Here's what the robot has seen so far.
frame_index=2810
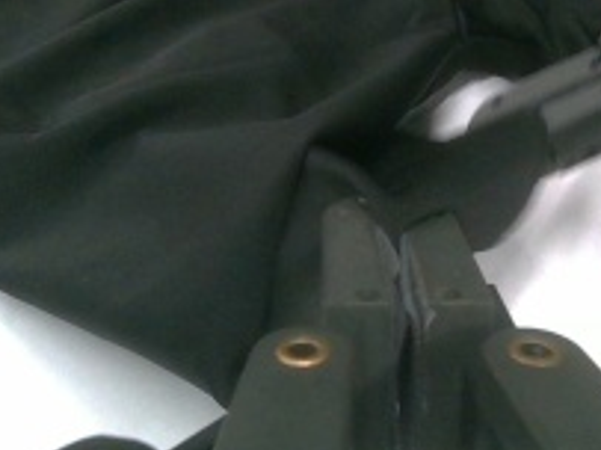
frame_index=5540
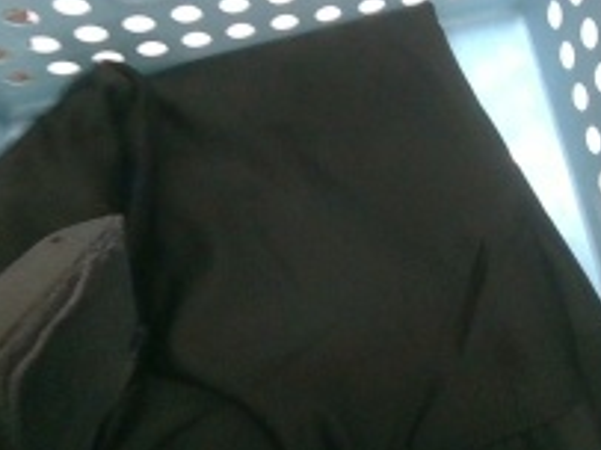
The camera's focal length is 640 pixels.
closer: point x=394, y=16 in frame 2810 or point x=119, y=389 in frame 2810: Point x=119, y=389 in frame 2810.
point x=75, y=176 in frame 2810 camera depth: 16.4 cm.
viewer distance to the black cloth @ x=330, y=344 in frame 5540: 21.3 cm.
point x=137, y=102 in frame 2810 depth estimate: 17.3 cm.
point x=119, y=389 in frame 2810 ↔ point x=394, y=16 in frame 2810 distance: 14.9 cm.
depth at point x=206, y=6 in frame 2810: 23.6 cm.
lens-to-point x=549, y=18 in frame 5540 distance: 21.3 cm.
